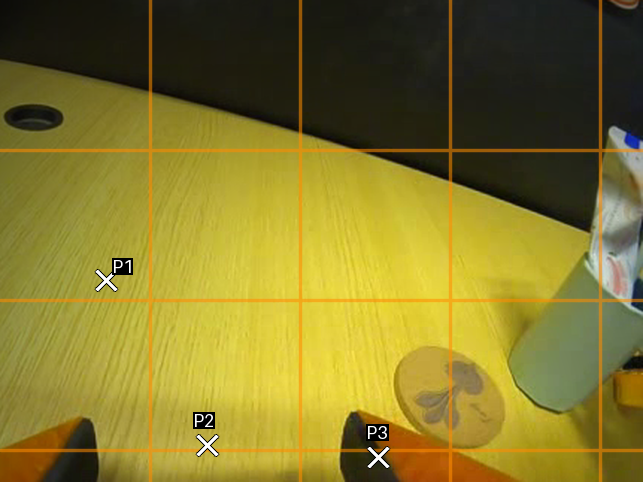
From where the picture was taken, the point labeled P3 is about 12.6cm away.
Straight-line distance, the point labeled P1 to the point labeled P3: 19.0cm.
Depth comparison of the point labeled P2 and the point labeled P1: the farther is the point labeled P1.
